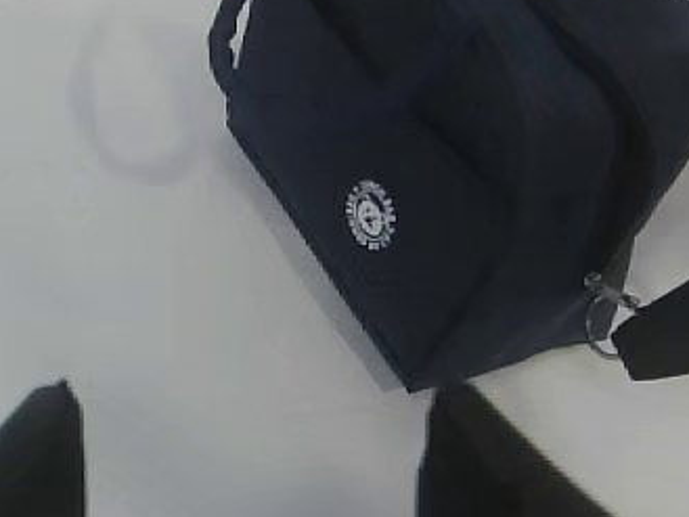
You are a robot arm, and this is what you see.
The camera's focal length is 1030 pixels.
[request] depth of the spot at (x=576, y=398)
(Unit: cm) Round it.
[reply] 53 centimetres
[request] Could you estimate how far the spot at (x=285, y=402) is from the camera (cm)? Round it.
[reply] 51 centimetres
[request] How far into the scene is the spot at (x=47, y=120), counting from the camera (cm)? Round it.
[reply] 60 centimetres
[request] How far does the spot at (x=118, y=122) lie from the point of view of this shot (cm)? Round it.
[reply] 60 centimetres
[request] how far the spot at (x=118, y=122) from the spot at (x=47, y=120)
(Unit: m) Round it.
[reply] 0.04 metres
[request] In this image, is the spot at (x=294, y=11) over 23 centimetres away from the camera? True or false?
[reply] true
